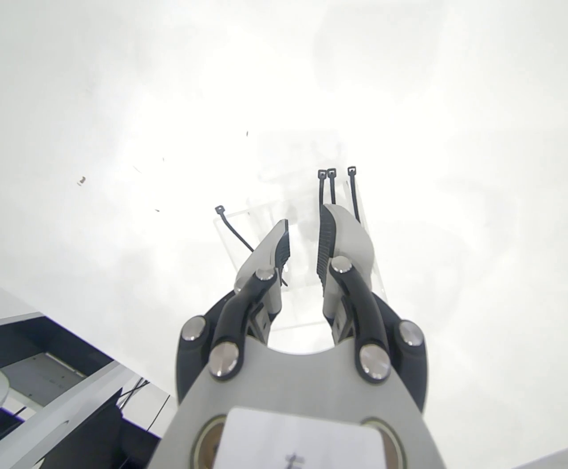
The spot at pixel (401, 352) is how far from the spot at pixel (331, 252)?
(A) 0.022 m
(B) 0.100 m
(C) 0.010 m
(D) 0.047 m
D
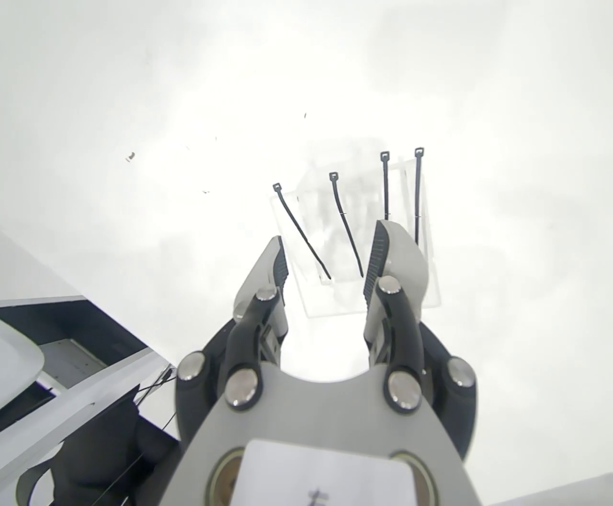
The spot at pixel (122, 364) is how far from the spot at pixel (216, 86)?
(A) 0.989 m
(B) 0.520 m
B
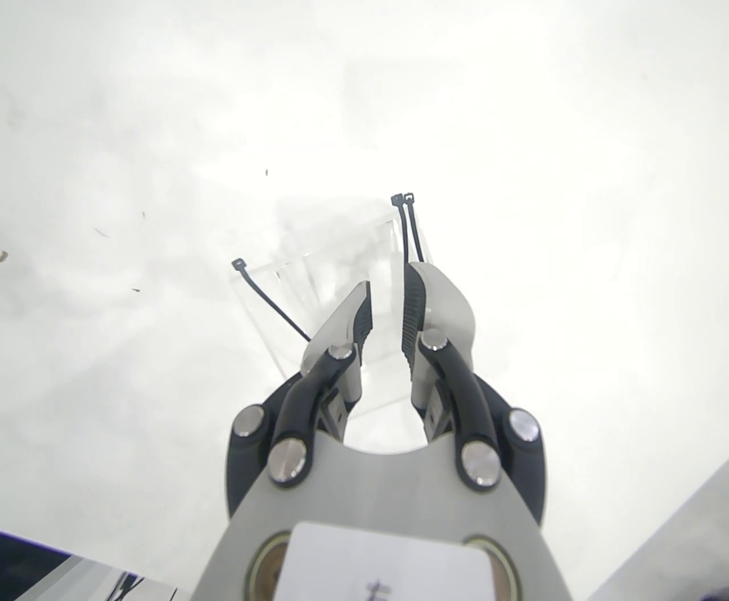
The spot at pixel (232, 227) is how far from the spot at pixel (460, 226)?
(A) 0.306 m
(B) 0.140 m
B
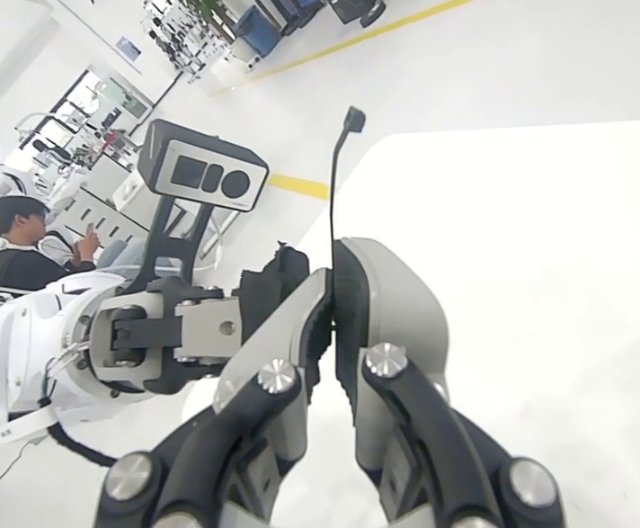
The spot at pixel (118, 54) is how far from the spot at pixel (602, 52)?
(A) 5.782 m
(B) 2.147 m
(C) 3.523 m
A
